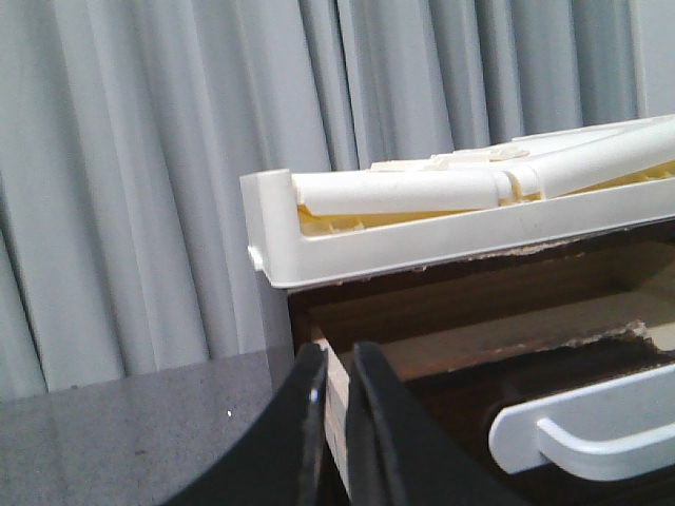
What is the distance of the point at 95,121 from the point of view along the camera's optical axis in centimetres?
77.2

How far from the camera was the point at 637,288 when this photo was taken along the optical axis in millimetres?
465

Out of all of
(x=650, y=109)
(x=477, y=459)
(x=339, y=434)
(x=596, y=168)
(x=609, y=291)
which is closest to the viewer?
(x=477, y=459)

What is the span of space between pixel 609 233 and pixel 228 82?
64.7 centimetres

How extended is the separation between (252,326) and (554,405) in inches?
26.21

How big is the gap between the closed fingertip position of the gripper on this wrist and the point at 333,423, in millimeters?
184

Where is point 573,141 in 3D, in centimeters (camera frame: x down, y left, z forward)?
(-6.9, -18.1, 40.4)

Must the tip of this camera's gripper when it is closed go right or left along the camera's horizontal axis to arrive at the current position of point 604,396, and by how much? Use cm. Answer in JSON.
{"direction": "right", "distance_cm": 11.5}

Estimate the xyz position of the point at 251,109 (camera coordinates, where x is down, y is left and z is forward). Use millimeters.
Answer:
(-206, 145, 872)

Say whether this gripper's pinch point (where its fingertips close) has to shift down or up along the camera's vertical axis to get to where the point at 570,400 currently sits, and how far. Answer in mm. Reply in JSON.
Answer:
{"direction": "down", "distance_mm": 38}

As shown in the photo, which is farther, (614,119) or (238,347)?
(614,119)

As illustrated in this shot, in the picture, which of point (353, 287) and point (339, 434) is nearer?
point (339, 434)

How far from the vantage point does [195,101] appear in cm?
81.2

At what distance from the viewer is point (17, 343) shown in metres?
0.76

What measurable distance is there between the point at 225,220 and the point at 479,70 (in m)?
0.51

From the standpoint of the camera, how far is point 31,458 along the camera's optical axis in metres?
0.59

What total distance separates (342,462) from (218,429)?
1.183ft

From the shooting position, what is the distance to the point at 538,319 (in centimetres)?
42.6

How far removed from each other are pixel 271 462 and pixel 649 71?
3.807ft

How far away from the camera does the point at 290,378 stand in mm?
93

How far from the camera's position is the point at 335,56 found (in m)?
0.85

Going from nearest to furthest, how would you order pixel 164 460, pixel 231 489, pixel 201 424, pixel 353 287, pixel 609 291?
1. pixel 231 489
2. pixel 353 287
3. pixel 609 291
4. pixel 164 460
5. pixel 201 424

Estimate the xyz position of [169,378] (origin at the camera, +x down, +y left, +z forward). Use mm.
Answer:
(216, 248, 768)

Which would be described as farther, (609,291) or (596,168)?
(609,291)

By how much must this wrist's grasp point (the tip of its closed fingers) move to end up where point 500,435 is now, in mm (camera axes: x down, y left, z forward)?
(52, -68, 101)

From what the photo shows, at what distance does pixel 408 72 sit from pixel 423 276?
640 millimetres

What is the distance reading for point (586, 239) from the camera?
346 mm
